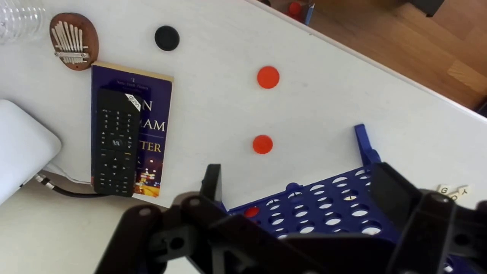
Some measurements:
If a printed copy of the photo were rotated by 180 degrees twice, where would the remote be, left or right? -> left
After a 180-degree roll of the camera about its lens axis, is the orange circle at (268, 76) pictured to the right or left of the book? -> left
Is it a mistake to think the orange circle is larger in real life than the remote? -> yes
Which would less easily pass through a narrow gap, the remote or the orange circle? -> the remote
Suppose the book is to be moved into the orange circle's column of the photo. Is the needed shift toward the left? -> no
